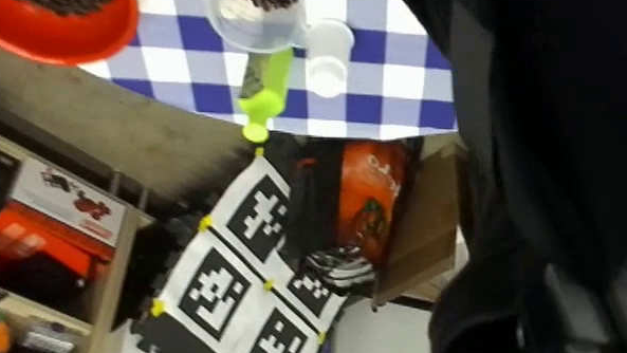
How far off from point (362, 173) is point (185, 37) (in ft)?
3.499

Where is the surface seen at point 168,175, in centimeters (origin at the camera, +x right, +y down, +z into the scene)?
(-38.2, 0.2, 219.5)

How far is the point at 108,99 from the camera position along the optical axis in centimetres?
199.5

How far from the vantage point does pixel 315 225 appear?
185.6cm

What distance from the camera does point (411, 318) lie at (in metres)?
2.108

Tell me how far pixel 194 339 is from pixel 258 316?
196 millimetres

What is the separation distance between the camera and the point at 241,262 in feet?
6.707

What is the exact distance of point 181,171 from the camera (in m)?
2.174

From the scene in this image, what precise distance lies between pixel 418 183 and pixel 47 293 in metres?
0.953

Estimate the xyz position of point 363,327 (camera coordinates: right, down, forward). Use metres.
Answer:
(0.147, 0.448, 2.284)

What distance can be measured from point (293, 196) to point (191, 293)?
13.53 inches

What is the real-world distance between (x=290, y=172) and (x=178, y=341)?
0.514 metres

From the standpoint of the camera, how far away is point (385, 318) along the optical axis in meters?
2.211

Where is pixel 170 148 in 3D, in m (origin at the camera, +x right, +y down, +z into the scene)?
(-0.360, -0.069, 2.103)

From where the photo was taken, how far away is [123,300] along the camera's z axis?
2.108 metres

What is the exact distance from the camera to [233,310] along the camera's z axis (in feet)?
6.699

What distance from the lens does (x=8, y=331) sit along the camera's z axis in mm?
1921

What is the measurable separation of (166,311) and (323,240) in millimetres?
414
